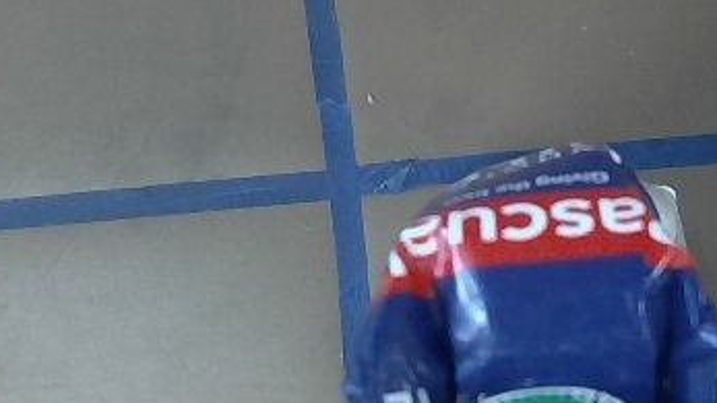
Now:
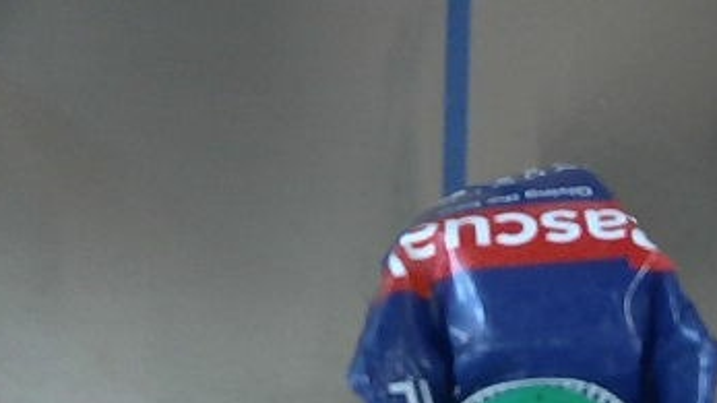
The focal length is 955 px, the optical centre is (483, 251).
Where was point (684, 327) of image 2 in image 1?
moved
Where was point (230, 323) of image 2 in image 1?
[27, 35]
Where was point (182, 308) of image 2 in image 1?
out of view
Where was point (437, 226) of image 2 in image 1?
moved
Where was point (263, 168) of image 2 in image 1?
out of view
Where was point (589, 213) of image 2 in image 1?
moved
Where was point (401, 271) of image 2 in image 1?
moved
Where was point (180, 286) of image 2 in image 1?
out of view
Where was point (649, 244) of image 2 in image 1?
moved
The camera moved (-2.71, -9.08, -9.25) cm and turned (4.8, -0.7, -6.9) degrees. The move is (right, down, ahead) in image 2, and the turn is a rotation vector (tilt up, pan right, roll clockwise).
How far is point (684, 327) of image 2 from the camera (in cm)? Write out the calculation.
In image 1: it moved, so can't triangulate
Depth: about 13.9 cm
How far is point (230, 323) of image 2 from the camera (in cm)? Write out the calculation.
In image 1: (27, 35)
Lens distortion: small
Without the rotation = (27, 35) rotated by (-4.8, 0.7, 6.9) degrees = (73, 68)
Shift in y = 68 - 323 = -255 px
Pixels from centre = 68 - 251 = -183 px
Depth = (focal length * move down - pixels from centre * move ahead) / shift = (955 * (-9.08) - (-183) * (-9.25)) / (-255) = (-8671.4 - 1692.75) / (-255) = -10364.15 / (-255) = 40.6 cm
